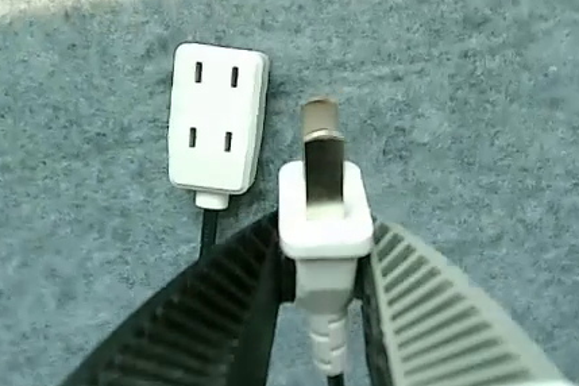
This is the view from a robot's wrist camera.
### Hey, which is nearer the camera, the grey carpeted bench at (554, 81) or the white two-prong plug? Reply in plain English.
Looks like the white two-prong plug.

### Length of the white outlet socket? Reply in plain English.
That's around 59 mm.

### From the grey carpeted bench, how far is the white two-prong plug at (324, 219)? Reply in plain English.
152 mm

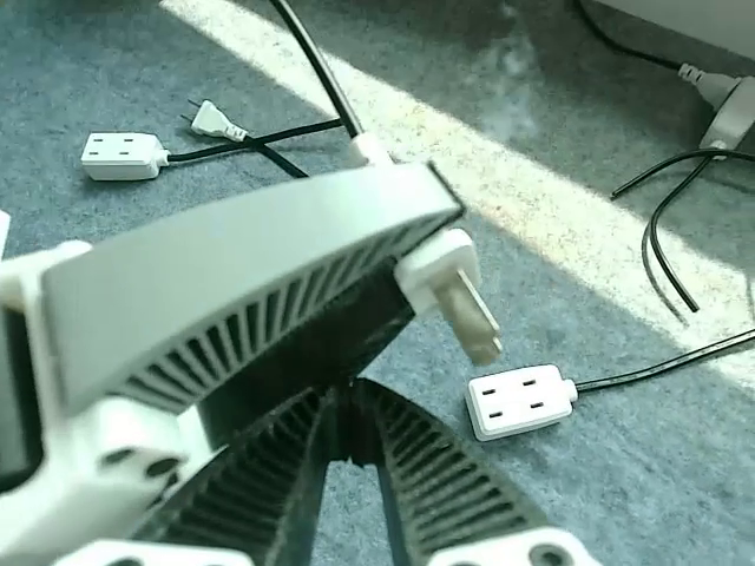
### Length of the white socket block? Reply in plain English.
That's around 59 mm.

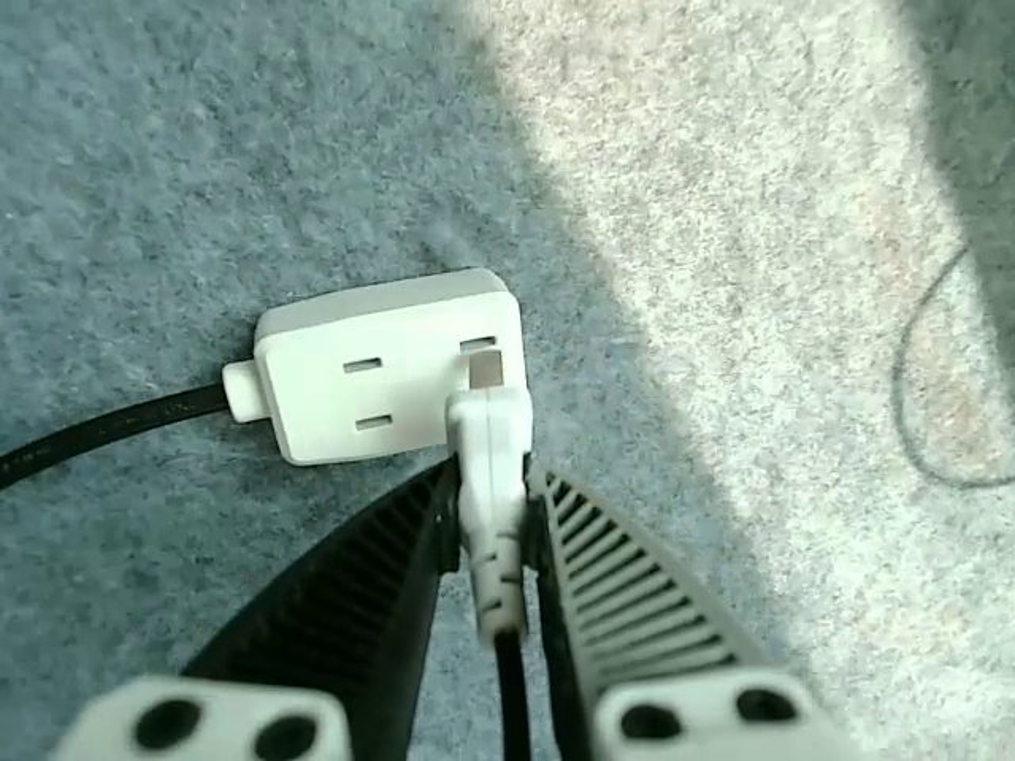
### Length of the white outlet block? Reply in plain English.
That's around 58 mm.

